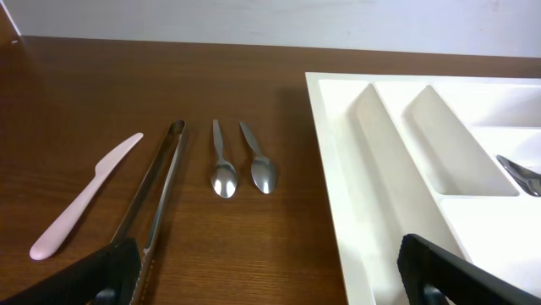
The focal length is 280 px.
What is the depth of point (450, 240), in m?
0.209
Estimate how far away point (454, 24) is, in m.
0.547
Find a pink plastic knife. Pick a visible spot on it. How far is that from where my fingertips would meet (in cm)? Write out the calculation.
Where the fingertips would meet: pixel (268, 250), depth ≈ 9.5 cm
Pink plastic knife: pixel (84, 199), depth ≈ 27.5 cm
Forward = object depth - fingertip depth = 27.5 - 9.5 = 18.0 cm
Right of the fingertips ≈ -18.8 cm
Down from the fingertips ≈ 1.3 cm
Straight-line distance = sqrt(forward^2 + right^2 + down^2) = sqrt(18.0^2 + (-18.8)^2 + 1.3^2) = 26.1 cm
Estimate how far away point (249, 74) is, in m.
0.486
